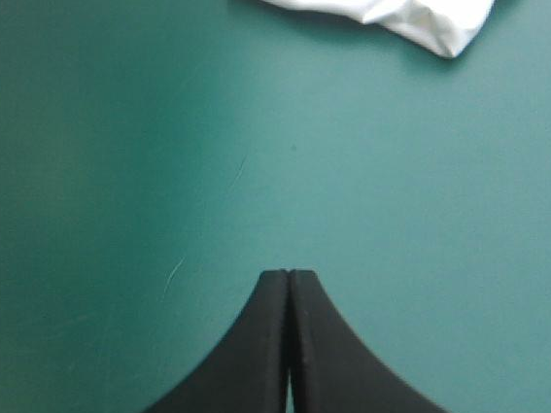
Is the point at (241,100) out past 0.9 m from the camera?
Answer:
No.
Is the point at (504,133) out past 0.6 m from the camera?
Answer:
No.
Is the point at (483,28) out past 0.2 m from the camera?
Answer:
Yes.
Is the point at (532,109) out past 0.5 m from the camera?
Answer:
No.
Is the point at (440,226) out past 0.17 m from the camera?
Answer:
Yes.
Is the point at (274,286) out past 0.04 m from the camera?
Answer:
Yes.
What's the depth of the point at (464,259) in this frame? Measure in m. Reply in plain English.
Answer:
I'd say 0.290 m.
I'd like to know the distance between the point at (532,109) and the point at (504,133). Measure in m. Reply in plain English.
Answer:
Roughly 0.031 m in a straight line.
